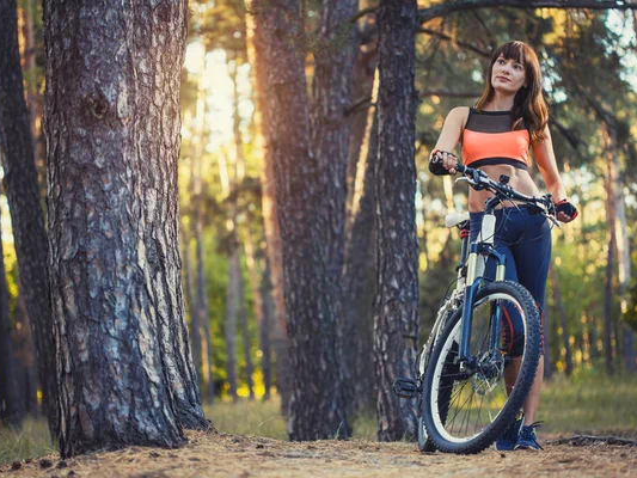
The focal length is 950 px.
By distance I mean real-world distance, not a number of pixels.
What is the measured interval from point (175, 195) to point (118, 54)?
805mm

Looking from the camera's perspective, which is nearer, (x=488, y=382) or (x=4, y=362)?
(x=488, y=382)

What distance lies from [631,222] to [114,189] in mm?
25219

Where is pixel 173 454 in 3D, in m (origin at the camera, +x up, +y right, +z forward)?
(-1.01, -0.67, 4.44)

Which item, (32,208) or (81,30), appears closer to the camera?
(81,30)

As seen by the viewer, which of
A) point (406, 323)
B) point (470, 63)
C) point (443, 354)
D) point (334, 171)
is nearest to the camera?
point (443, 354)

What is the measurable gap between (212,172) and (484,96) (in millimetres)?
31567

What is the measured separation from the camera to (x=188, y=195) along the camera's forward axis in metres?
28.2

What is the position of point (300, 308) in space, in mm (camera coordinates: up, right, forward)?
(-715, -184, 9757)

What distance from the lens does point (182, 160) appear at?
27.3m

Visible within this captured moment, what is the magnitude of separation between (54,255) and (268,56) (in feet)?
19.0

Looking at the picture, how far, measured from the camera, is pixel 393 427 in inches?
327

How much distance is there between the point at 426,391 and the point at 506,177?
1.23 metres

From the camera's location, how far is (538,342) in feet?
14.9

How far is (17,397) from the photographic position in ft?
46.8

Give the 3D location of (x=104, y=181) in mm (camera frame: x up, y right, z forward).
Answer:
(292, -1078, 4795)

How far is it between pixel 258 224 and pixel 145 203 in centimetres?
1818

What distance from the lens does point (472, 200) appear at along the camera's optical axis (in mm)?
5368

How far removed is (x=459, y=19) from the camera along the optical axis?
1097 cm

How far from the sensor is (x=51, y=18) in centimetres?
496

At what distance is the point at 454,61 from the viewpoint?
18.1 m

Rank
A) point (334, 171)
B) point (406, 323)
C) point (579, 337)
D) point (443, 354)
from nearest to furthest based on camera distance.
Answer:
point (443, 354)
point (406, 323)
point (334, 171)
point (579, 337)

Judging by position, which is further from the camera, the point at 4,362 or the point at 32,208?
the point at 4,362
